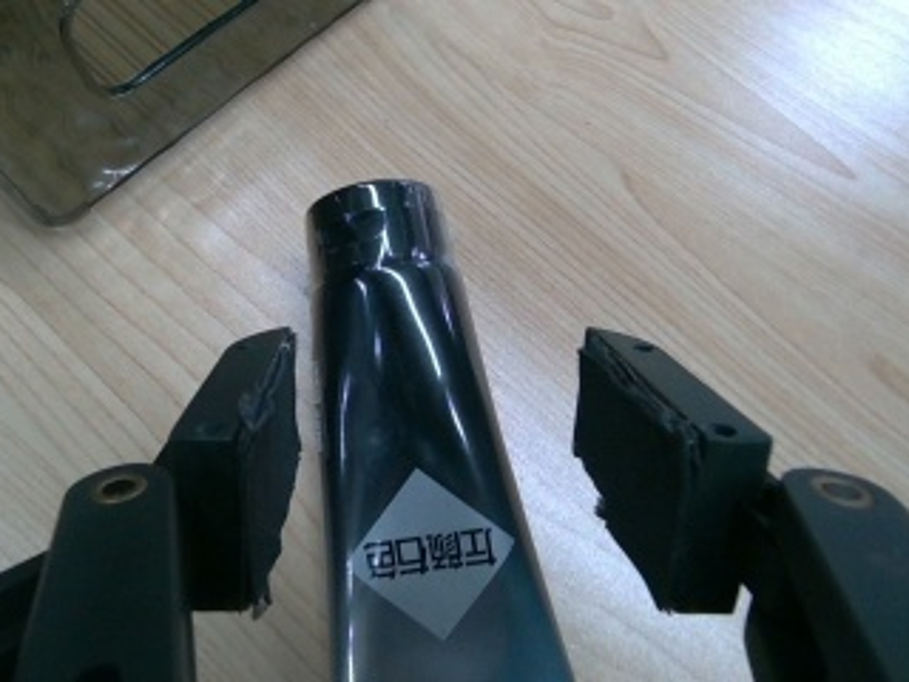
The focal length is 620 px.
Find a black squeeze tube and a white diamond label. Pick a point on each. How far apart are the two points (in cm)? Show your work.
Black squeeze tube: pixel (441, 615), depth ≈ 14.2 cm
White diamond label: pixel (430, 555), depth ≈ 14.3 cm
Difference across the image ≈ 1.4 cm
Depth difference = 14.3 - 14.2 = 0.1 cm
Straight-line distance = √(difference across the image² + depth difference²) = √(1.4² + 0.1²) = 1.4 cm
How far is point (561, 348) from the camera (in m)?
0.181
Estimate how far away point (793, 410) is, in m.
0.176
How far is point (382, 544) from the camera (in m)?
0.143
